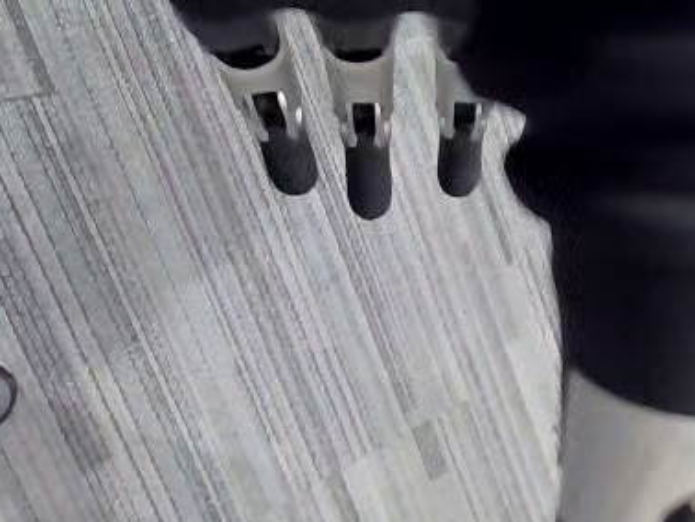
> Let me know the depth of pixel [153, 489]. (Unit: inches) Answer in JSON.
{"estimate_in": 22.8}
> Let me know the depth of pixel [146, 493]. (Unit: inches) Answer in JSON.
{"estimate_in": 22.7}
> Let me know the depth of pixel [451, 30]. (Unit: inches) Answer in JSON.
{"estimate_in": 3.0}
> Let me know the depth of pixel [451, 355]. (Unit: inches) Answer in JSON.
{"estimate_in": 28.2}
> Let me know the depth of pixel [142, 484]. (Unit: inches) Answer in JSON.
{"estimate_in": 22.7}
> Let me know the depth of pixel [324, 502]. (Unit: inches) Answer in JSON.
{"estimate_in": 25.2}
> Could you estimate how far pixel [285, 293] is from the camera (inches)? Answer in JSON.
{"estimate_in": 25.2}
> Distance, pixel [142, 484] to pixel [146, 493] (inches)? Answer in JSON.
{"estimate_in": 0.4}
